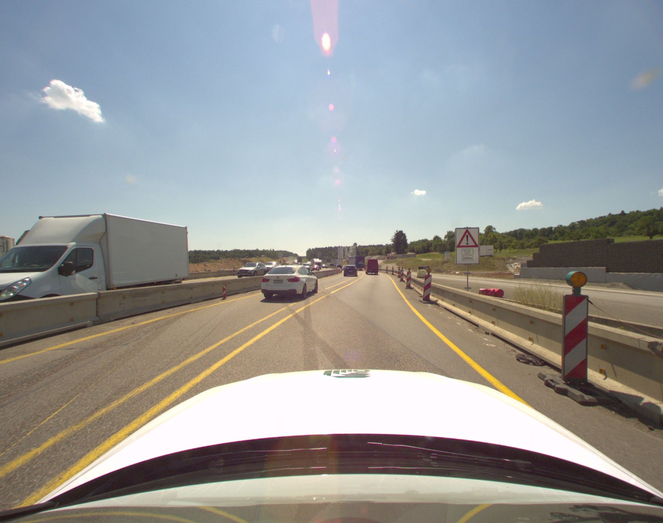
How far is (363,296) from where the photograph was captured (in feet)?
44.3

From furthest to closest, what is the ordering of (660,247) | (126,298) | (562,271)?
(562,271) > (660,247) > (126,298)

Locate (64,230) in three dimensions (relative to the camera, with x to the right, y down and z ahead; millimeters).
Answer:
(-8396, -974, 9275)

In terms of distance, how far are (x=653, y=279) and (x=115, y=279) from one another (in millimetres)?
39190

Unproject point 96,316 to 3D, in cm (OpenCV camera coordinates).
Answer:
(-594, 139, 743)

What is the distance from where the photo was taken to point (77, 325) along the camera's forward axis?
268 inches

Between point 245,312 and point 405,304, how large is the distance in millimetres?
6183

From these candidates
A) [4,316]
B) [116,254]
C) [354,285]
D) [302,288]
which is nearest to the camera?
[4,316]

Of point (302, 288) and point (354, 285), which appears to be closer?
point (302, 288)

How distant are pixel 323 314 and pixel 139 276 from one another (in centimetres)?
691

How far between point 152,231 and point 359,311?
334 inches

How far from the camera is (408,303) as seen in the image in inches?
455

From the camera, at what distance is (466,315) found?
7.89 meters

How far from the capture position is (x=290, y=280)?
1120cm

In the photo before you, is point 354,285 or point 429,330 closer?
point 429,330

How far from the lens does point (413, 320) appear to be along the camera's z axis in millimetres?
7642

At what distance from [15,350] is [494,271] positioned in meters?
76.6

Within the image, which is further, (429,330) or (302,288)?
(302,288)

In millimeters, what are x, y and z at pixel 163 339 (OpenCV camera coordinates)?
(-3354, 1556, 5821)

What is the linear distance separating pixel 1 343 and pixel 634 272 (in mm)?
40502

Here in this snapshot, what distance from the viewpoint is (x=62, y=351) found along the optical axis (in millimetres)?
5113

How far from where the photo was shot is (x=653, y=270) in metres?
24.6

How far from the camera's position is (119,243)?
9.68 metres
